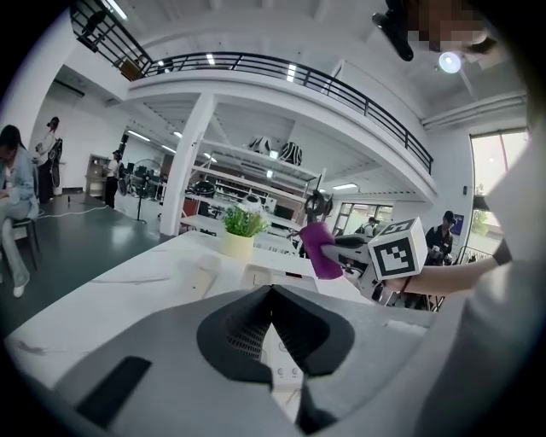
the phone at 293,275 depth estimate: 0.27m
3D dist the cloth at 317,249 to the spot at 283,244: 1.94m
range to the cloth at 317,249: 0.28m
